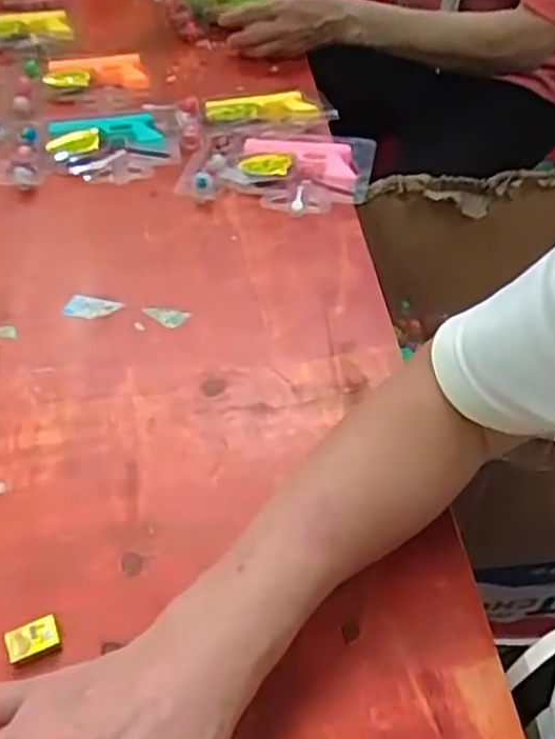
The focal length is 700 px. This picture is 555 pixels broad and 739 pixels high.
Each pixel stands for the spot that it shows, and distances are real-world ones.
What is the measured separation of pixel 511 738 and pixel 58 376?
0.366 m

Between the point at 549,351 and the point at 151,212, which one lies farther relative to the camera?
the point at 151,212

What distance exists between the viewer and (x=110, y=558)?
409mm

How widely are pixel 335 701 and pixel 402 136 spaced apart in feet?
3.087

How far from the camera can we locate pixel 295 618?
0.318m

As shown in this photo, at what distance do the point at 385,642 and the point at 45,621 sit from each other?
18.0cm

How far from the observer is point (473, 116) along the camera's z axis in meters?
1.140

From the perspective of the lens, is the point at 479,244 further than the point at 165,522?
Yes

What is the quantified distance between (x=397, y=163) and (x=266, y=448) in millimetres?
822

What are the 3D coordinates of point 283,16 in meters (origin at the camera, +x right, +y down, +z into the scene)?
(0.008, -0.418, 0.835)

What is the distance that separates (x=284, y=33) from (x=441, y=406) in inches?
25.82

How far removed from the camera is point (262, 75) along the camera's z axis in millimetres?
856

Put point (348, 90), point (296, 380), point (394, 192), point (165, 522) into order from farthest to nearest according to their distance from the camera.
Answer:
point (348, 90), point (394, 192), point (296, 380), point (165, 522)

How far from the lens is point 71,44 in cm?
89.0

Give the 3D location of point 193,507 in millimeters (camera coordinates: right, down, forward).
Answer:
(-52, 86, 437)

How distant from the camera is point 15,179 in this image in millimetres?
683

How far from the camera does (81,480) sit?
1.460 ft

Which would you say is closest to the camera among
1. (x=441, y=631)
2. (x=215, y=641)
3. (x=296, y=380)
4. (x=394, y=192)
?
(x=215, y=641)

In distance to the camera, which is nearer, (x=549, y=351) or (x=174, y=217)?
(x=549, y=351)

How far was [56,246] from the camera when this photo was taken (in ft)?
2.018

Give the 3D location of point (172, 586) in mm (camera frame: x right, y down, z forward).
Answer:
(-59, 122, 397)

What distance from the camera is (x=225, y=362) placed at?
1.700 ft

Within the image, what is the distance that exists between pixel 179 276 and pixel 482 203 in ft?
1.577
